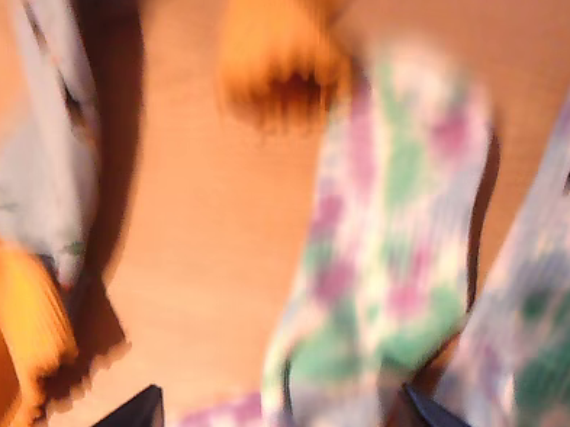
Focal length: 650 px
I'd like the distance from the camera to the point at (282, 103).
30.6 centimeters
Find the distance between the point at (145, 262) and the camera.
30.1 centimeters
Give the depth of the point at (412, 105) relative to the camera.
28.7 centimeters
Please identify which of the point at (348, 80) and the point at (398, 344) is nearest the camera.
the point at (398, 344)
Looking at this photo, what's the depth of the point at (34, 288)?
26.6 centimeters
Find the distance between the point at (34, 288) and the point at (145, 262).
5.3 centimeters
